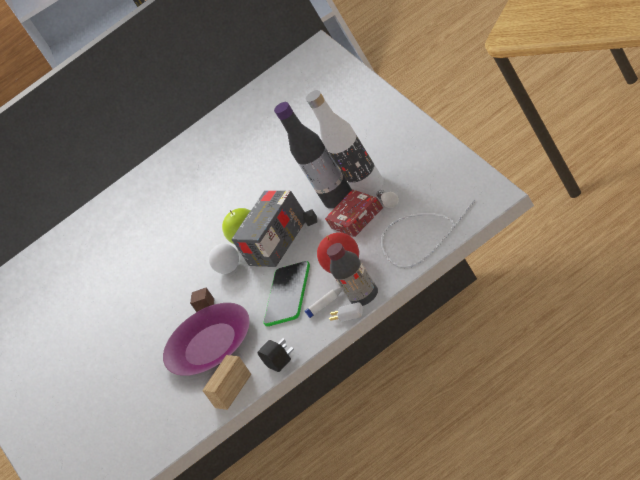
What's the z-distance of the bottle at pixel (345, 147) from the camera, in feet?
That's 14 ft.
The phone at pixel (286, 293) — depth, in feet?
Maybe 14 ft.
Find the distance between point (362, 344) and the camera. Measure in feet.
Close to 17 ft.
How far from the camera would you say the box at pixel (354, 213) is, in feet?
Somewhere near 14 ft.
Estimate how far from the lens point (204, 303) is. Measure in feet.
The camera is 14 ft from point (204, 303).
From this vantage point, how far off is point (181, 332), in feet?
Somewhere near 14 ft.
